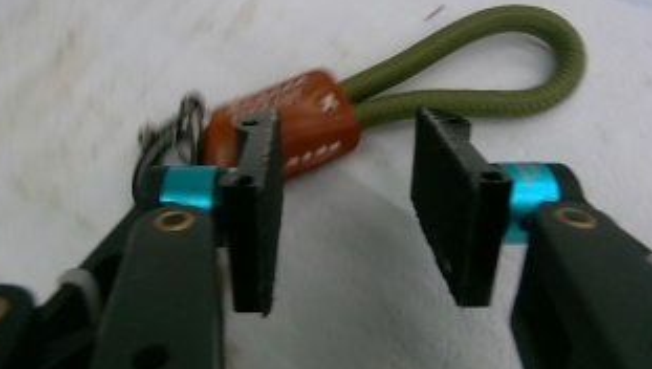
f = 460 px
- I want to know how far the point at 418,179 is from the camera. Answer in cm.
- 9.7 cm from the camera.
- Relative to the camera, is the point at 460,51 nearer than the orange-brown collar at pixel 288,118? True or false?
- false
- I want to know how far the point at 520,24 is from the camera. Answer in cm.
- The depth is 12.5 cm.
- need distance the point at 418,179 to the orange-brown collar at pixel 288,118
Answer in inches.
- Straight line: 1.2 in.
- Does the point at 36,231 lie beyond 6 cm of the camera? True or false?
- true
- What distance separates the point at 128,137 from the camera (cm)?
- It's 12.0 cm away.
